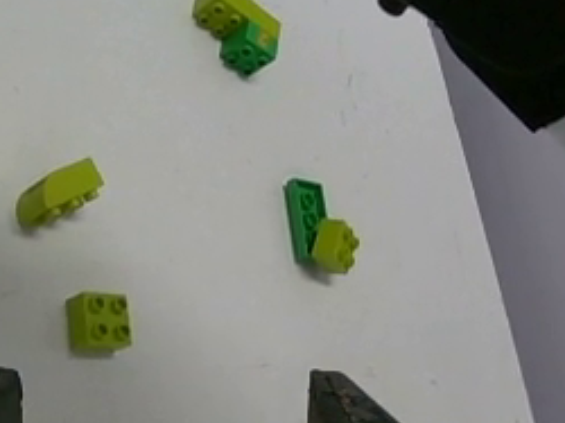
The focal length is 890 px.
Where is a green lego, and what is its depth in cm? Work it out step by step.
Pixel: (98, 313)
Opposite edges: (95, 293), (102, 352)
Apparent span = sqrt((102 - 95)**2 + (352 - 293)**2) = 59 px
Physical span ~ 3.5 cm
Depth = focal length * physical span / apparent span = 890 * 3.5 / 59 = 52.8 cm
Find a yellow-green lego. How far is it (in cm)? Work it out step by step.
Pixel: (71, 184)
Opposite edges: (17, 214), (98, 174)
Apparent span = sqrt((98 - 17)**2 + (214 - 174)**2) = 90 px
Physical span ~ 5.4 cm
Depth = focal length * physical span / apparent span = 890 * 5.4 / 90 = 53.4 cm
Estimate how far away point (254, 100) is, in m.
0.702
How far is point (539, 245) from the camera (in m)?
0.896
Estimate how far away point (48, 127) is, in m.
0.562
